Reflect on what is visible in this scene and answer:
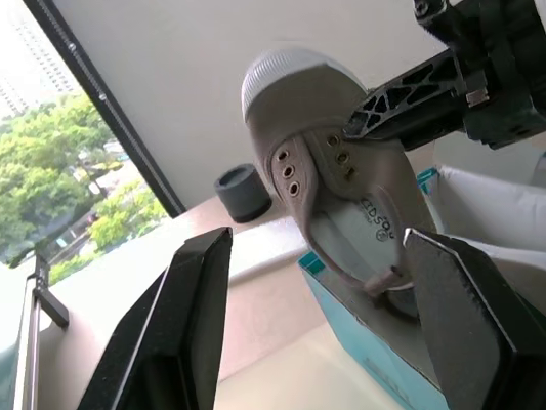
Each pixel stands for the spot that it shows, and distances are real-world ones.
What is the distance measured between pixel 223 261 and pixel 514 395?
0.06 metres

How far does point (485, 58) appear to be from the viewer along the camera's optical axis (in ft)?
0.50

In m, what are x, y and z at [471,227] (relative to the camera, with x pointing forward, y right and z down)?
(0.269, 0.137, 0.015)

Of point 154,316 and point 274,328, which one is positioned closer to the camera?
point 154,316

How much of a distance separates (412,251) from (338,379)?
19.6 cm

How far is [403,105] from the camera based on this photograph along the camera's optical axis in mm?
174

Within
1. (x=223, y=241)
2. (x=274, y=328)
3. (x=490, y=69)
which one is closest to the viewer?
(x=223, y=241)

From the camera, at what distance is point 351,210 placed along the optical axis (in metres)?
0.19

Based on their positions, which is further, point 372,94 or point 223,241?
point 372,94

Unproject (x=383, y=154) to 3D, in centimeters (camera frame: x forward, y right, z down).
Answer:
(18.5, 5.2, -2.3)

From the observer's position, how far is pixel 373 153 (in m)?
0.19

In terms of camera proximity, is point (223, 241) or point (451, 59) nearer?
point (223, 241)

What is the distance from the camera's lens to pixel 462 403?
2.75 inches

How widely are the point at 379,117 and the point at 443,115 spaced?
2.8 cm

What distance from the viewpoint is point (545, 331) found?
61mm

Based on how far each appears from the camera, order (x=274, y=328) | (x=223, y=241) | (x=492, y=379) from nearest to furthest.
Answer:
(x=492, y=379)
(x=223, y=241)
(x=274, y=328)

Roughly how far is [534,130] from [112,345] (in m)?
0.17

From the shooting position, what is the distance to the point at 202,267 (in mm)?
74

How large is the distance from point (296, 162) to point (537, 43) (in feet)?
0.35

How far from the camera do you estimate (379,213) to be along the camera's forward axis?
18.2 centimetres

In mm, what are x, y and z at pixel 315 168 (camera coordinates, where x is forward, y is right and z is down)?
(192, 20, -17)

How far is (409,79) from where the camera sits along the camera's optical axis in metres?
0.18
